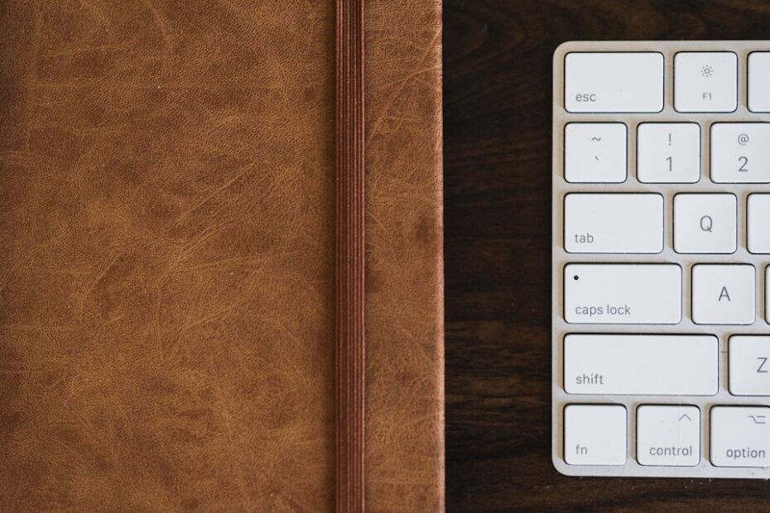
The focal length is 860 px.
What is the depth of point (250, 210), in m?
0.21
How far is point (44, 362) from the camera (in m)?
0.21
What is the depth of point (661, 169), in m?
0.23
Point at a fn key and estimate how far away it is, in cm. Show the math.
Position in the image: (594, 434)
Endpoints: (564, 431), (625, 438)
Apparent size = sqrt((625 - 564)**2 + (438 - 431)**2) = 61 px
Actual size ~ 1.6 cm
Distance from the camera = focal length * actual size / apparent size = 860 * 1.6 / 61 = 22.6 cm
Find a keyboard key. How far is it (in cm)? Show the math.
Position in the image: (640, 364)
Endpoints: (564, 362), (718, 366)
Apparent size = sqrt((718 - 564)**2 + (366 - 362)**2) = 154 px
Actual size ~ 4.1 cm
Distance from the camera = focal length * actual size / apparent size = 860 * 4.1 / 154 = 22.9 cm
